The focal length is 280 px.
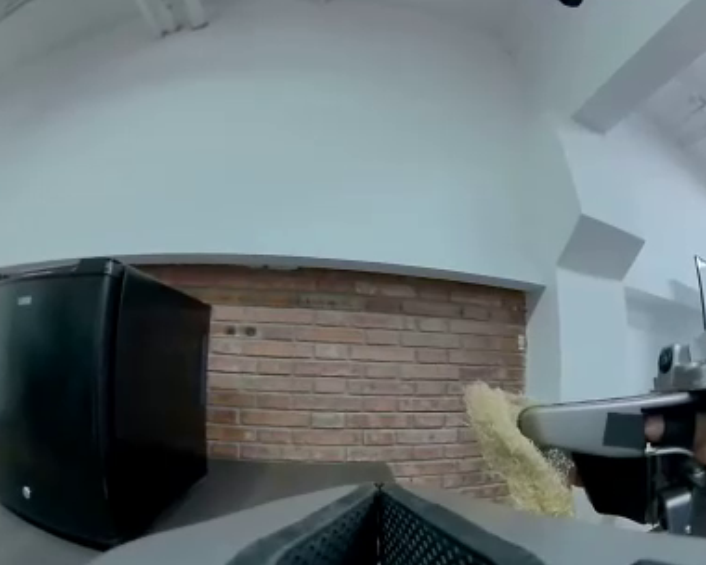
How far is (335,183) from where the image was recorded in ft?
3.152

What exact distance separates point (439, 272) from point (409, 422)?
538mm

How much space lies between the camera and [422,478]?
2.675ft

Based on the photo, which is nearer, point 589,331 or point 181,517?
point 181,517

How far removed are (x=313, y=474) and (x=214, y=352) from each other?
52.7 cm

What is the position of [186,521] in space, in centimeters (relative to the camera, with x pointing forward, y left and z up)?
(39.6, 35.6, -46.1)

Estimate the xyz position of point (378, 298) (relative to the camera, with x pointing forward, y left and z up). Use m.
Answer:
(1.005, -0.089, -0.055)

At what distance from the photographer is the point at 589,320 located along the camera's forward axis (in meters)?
0.852

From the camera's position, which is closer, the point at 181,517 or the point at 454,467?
the point at 181,517

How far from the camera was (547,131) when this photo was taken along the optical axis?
0.981 meters

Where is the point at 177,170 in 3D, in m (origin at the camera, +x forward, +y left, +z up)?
(0.940, 0.629, 0.427)

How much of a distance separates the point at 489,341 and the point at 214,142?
1.282 m

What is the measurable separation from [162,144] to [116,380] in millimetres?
993

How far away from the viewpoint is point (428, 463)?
0.835m

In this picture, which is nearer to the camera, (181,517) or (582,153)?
(181,517)

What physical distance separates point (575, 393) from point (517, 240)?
0.606 m

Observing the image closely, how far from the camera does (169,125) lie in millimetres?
1003

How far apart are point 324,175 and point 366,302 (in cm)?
46.2

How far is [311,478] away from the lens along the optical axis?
0.679m

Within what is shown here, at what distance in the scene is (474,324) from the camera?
100.8cm

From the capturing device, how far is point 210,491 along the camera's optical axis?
21.29 inches
